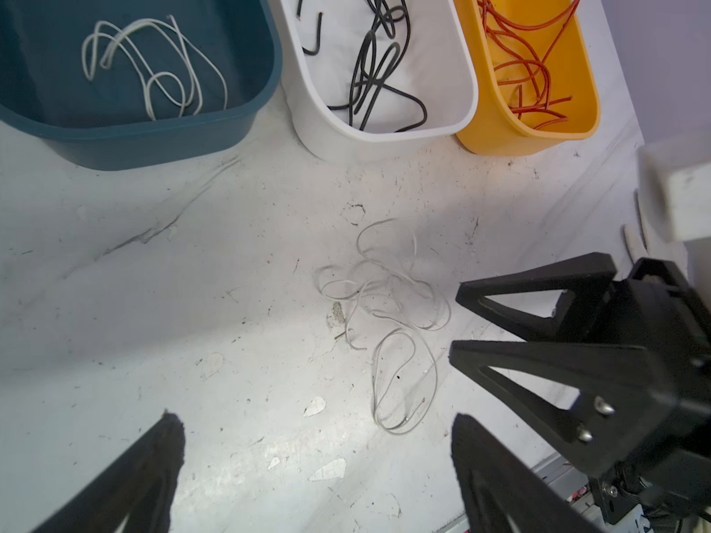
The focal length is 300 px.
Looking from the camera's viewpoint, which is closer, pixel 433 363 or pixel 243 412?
pixel 243 412

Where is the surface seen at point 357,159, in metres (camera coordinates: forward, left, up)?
(0.258, -0.001, 0.086)

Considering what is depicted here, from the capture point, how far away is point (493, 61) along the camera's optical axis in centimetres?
39.4

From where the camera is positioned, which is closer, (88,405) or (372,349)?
(88,405)

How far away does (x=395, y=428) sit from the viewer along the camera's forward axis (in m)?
0.26

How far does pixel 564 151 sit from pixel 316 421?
0.45m

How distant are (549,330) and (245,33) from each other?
28.6 centimetres

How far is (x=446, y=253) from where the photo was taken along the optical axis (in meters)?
0.32

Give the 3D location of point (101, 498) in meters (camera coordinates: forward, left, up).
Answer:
(0.058, 0.053, -0.046)

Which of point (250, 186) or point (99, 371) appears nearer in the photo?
point (99, 371)

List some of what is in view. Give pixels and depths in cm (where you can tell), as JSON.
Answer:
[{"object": "blue bin", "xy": [133, 143], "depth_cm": 15.4}, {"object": "loose white cable", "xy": [385, 281]}, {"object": "white bin", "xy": [365, 138], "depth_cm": 21.0}, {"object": "yellow bin", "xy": [526, 138], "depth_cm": 30.7}]

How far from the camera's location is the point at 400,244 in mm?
291

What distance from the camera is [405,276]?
0.29 metres

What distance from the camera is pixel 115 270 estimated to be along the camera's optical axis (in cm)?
18.4

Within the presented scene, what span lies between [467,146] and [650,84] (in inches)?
19.23

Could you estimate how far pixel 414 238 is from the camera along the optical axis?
30.0 cm

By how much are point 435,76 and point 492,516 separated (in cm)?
31.4

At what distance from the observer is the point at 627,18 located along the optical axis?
1.922ft
